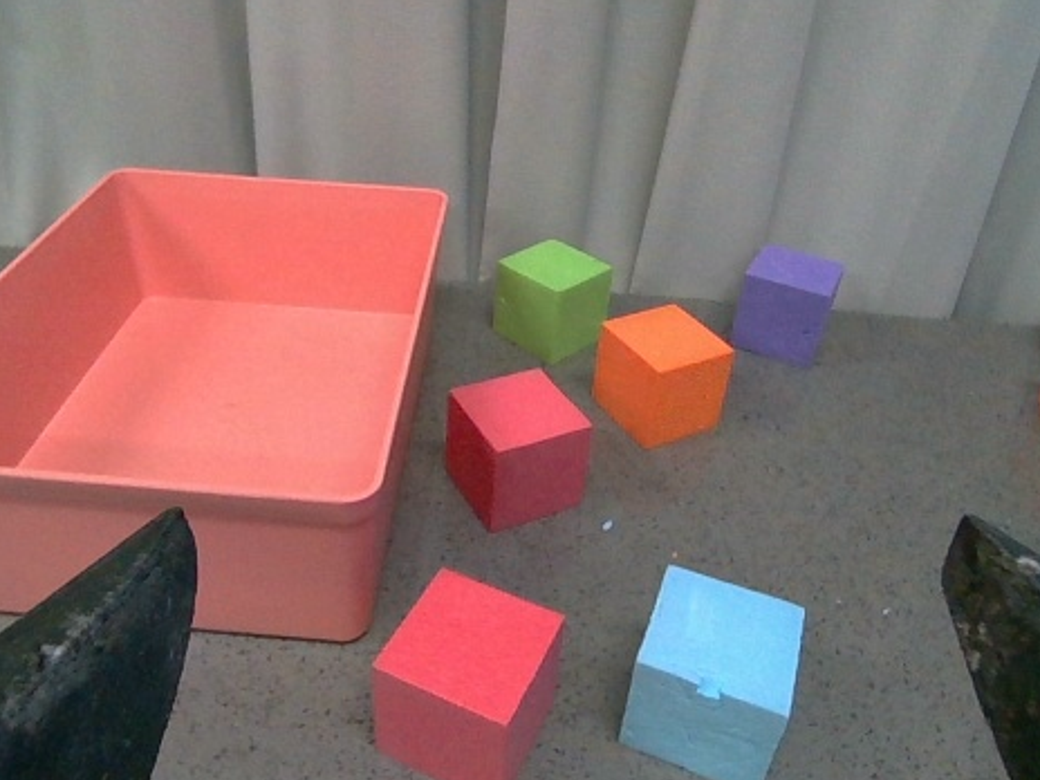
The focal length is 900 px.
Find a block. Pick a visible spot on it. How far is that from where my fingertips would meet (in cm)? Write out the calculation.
Where the fingertips would meet: pixel (570, 542), depth: about 10.2 cm
Block: pixel (465, 675), depth: about 34.6 cm
Ahead = object depth - fingertip depth = 34.6 - 10.2 = 24.4 cm
Right of the fingertips: about -1.6 cm
Down from the fingertips: about 9.6 cm
Total distance = sqrt(ahead^2 + right^2 + down^2) = sqrt(24.4^2 + (-1.6)^2 + 9.6^2) = 26.3 cm
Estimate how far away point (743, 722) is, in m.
0.351
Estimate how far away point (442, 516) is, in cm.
50.6
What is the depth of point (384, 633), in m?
0.435
